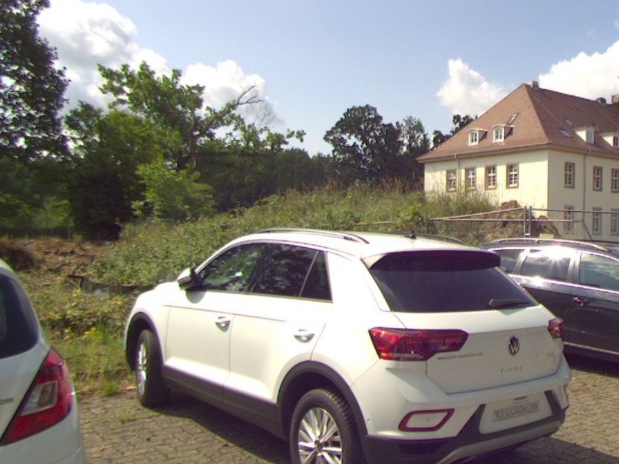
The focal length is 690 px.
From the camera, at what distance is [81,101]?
178 ft

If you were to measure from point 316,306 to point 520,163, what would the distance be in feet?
192

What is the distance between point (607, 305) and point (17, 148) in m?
50.3

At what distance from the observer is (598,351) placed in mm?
7408

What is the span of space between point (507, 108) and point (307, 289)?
64.6 metres

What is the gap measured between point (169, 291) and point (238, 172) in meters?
68.9

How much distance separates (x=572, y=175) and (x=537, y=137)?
466 cm

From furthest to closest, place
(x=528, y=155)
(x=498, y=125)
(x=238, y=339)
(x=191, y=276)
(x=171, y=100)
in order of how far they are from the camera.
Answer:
(x=171, y=100) → (x=498, y=125) → (x=528, y=155) → (x=191, y=276) → (x=238, y=339)

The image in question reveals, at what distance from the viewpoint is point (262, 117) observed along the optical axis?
63.5m

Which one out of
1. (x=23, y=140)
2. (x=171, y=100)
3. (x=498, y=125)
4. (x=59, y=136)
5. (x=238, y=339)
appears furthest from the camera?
(x=171, y=100)

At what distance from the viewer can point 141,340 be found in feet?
20.6

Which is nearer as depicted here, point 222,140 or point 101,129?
point 101,129

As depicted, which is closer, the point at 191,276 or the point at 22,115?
the point at 191,276

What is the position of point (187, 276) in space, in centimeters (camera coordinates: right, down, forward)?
(-91, 33, 540)

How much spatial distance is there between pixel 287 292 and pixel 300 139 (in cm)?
6398

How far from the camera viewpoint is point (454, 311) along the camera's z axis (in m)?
3.85

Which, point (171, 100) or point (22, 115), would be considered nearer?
point (22, 115)

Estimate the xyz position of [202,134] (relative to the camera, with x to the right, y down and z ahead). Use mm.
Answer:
(-10287, -9270, 70541)

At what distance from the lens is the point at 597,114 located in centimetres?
6864

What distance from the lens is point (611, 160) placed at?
61.5 m

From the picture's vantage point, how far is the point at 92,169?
50.3m

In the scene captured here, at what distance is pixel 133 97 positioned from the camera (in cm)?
6705

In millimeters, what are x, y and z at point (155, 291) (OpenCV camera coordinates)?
(-1307, 501, 6174)
